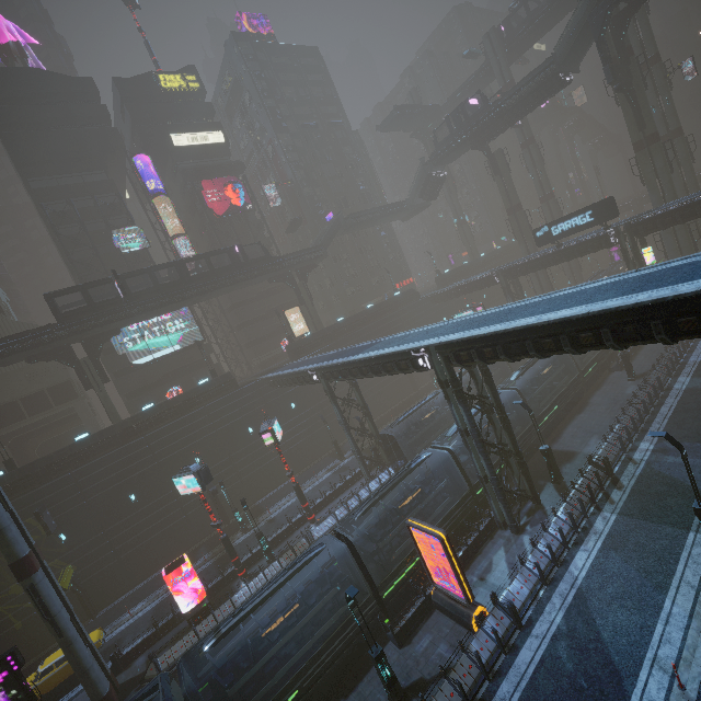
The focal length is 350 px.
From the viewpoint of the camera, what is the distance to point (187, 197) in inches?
1999

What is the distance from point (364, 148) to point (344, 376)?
59022mm

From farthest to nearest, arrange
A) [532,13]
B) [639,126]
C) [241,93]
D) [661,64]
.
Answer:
[241,93]
[532,13]
[661,64]
[639,126]

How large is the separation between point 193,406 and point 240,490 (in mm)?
10277

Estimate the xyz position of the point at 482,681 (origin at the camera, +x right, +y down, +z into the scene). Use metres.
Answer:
(5.06, 12.71, 13.45)

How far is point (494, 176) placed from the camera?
51.1 meters

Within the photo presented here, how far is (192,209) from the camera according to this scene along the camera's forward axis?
52625 millimetres

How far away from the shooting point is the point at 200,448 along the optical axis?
119 feet

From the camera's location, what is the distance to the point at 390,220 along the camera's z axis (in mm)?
61000

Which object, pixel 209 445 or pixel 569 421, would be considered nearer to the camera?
pixel 569 421

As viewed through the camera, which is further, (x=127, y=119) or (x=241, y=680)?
(x=127, y=119)

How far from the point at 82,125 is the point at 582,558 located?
6561 cm

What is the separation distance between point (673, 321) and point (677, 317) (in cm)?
19

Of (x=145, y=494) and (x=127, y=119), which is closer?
(x=145, y=494)

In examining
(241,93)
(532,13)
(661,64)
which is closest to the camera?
(661,64)

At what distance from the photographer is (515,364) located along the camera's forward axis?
39812 mm

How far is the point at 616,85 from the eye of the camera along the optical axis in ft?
115

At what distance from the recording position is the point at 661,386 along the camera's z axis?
2631 cm

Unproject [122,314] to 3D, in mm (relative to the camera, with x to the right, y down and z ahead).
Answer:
(-22520, -3510, 34562)

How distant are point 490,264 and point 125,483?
65.5m

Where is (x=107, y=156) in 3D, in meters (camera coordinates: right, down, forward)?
(-31.75, -25.45, 45.88)

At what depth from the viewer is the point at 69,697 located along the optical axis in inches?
869

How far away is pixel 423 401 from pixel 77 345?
263 feet
